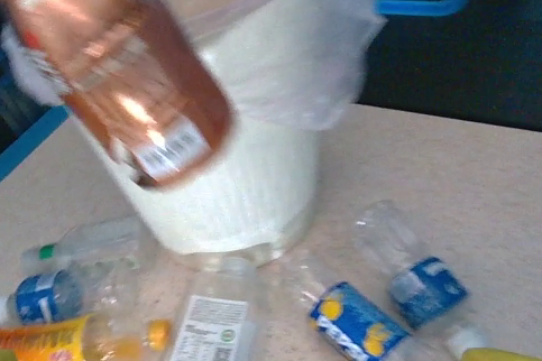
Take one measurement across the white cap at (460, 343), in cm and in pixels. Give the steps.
True span ~ 3.1 cm
Edges: (449, 349), (481, 333)
Span in the image = sqrt((481 - 449)**2 + (349 - 333)**2) = 36 px
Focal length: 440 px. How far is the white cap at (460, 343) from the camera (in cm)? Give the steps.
Depth = focal length * true span / span in the image = 440 * 3.1 / 36 = 37.9 cm
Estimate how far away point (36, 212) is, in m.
0.659
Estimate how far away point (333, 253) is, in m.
0.505
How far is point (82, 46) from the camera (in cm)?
15.5
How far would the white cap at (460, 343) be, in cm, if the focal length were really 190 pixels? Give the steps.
Depth = focal length * true span / span in the image = 190 * 3.1 / 36 = 16.4 cm
